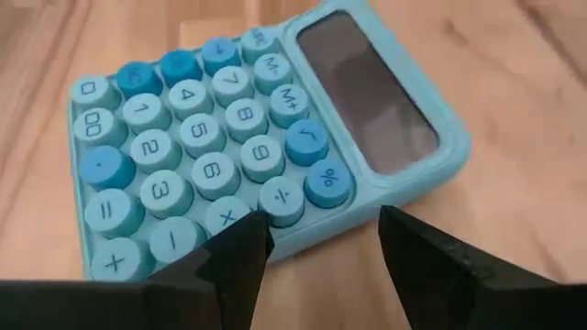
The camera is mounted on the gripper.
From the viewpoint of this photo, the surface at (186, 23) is 7.4 inches away.
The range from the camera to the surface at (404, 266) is 3.4 inches.
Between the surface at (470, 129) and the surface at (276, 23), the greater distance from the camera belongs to the surface at (276, 23).
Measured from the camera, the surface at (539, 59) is 6.8 inches away.
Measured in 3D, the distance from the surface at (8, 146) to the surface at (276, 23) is 6.2 inches.
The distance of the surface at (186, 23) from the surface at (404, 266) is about 7.4 inches.
